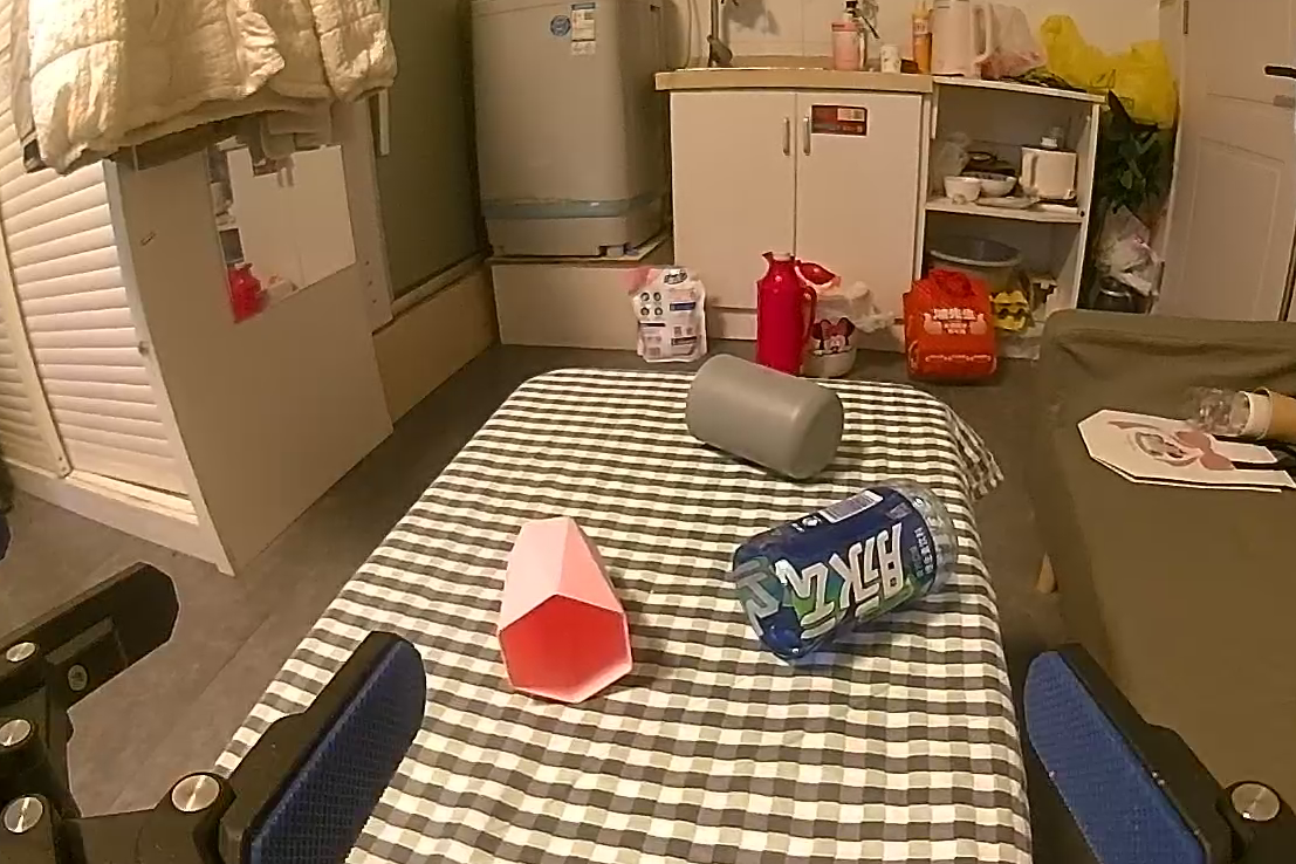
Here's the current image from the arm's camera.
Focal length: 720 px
estimated 3D distance, the washing machine at (569,50) to the pink hexagonal cup at (563,637) (cm)	184
real length of the blue bottle (cm)	12
the blue bottle aperture needed (cm)	6
less depth (the pink hexagonal cup vs the washing machine)	pink hexagonal cup
